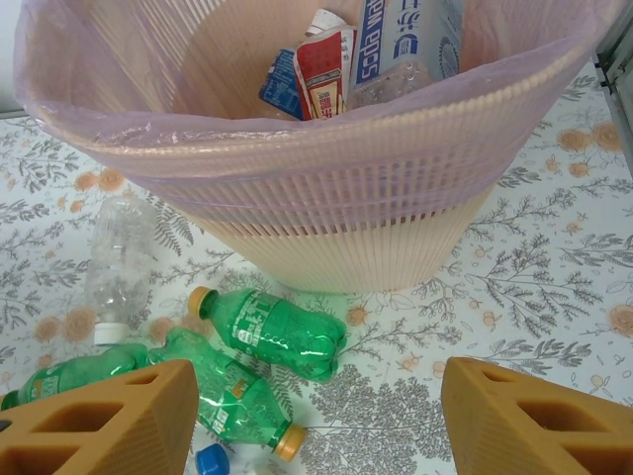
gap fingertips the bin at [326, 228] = 0.121 meters.
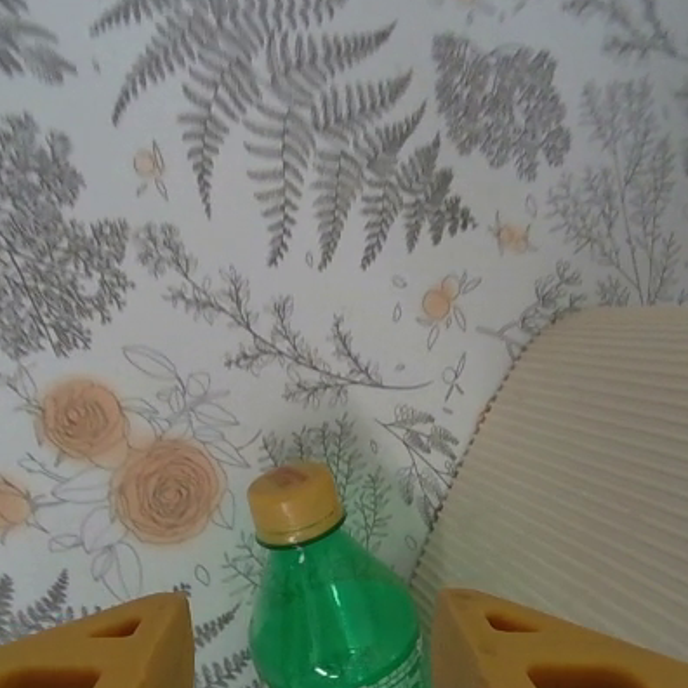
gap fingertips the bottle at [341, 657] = 0.142 meters.
